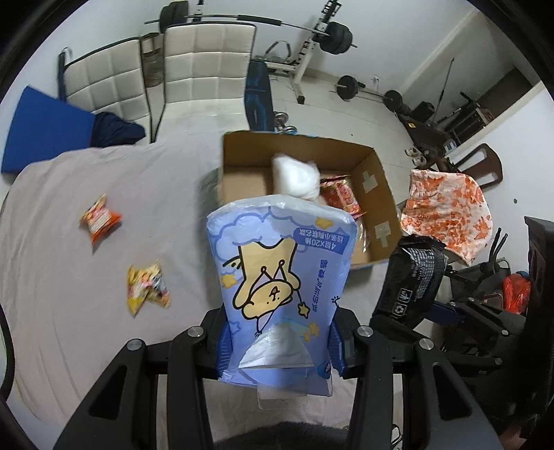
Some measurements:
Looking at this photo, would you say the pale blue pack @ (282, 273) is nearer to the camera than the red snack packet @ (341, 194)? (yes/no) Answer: yes
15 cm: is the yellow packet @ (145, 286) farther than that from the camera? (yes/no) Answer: yes
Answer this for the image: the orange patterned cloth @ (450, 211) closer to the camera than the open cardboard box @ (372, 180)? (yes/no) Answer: no
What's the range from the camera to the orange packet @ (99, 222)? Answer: about 29.0 cm
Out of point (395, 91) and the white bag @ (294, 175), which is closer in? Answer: the white bag @ (294, 175)
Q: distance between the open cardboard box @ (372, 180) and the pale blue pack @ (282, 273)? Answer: about 43.8 cm
